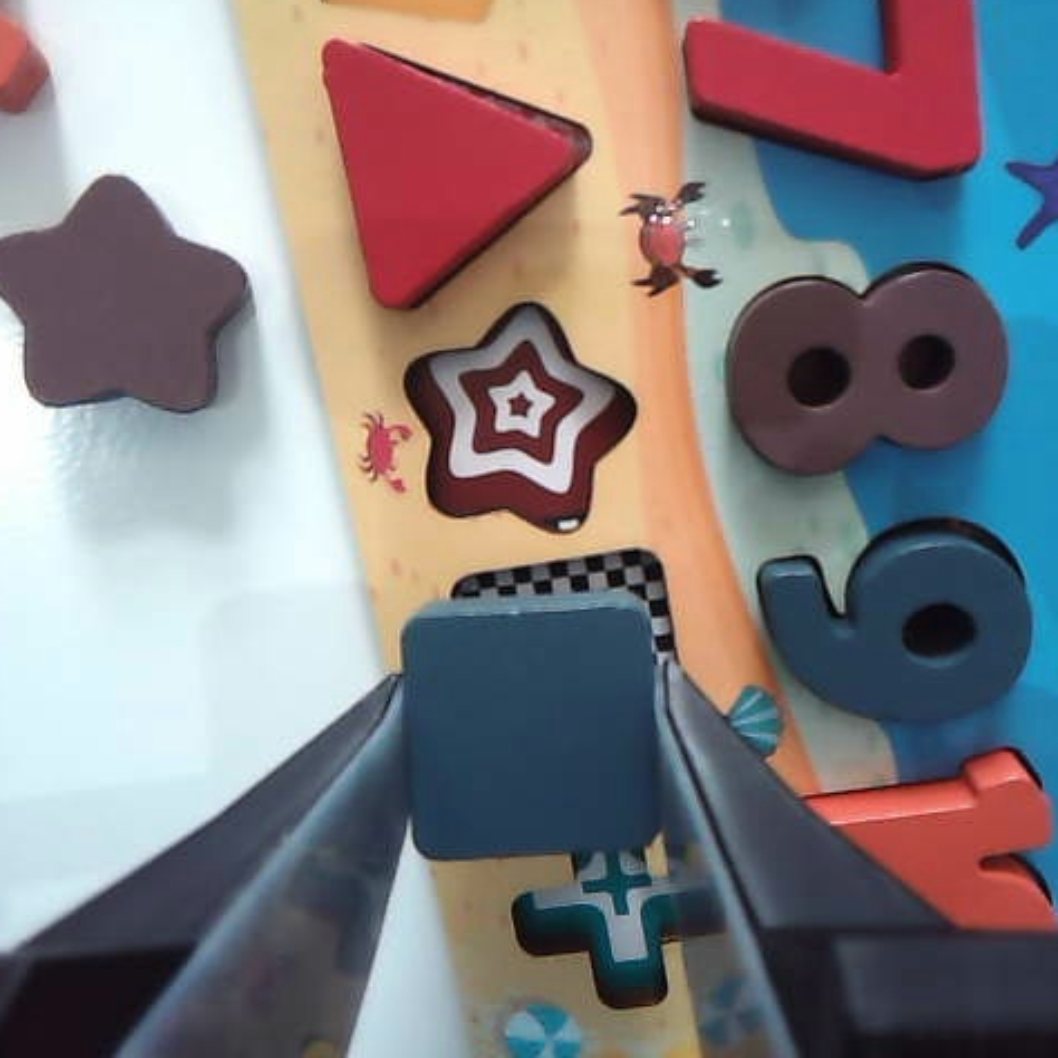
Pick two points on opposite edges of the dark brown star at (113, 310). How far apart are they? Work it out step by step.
Actual size: about 3.2 cm
Edges: (25, 355), (227, 254)
Size in pixels = sqrt((227 - 25)^2 + (355 - 254)^2) = 226 px
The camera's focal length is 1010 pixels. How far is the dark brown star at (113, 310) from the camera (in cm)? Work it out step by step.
Depth = focal length * actual size / size in pixels = 1010 * 3.2 / 226 = 14.3 cm
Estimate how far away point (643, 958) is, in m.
0.185
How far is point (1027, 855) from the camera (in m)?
0.172
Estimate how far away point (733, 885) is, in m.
0.066
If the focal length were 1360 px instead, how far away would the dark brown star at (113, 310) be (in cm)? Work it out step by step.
Depth = focal length * actual size / size in pixels = 1360 * 3.2 / 226 = 19.3 cm
